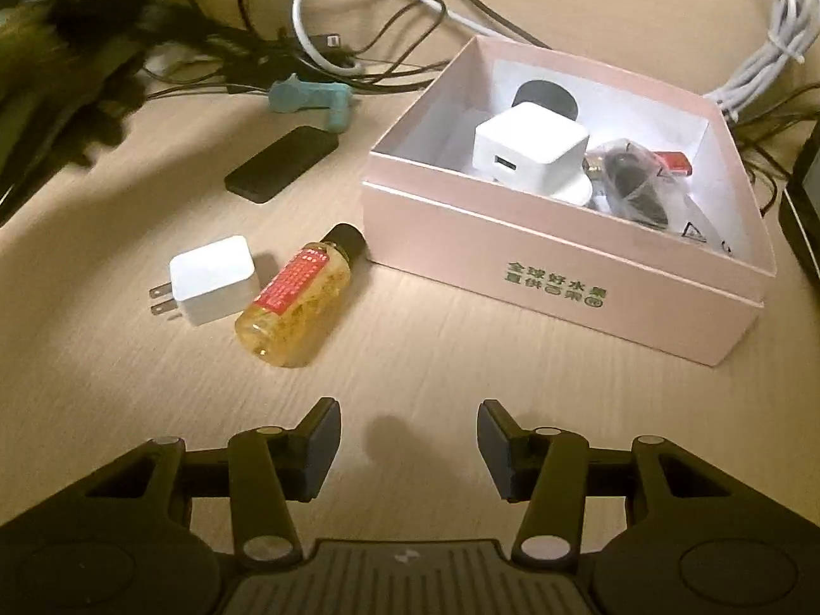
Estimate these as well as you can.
If a tool must reach the flat black slab seen at (281, 164) from the side facing the white cube charger seen at (529, 157), is that right or left, from the camera's view?
right
Measuring horizontal pixel position from the image's left edge, is the white cube charger seen at (529, 157) nearer to that edge than the flat black slab seen at (281, 164)?
no
If you stood in front of the camera, facing it, which way, left or right, would you turn your head to look straight at the white plug adapter seen at (211, 279)?
right
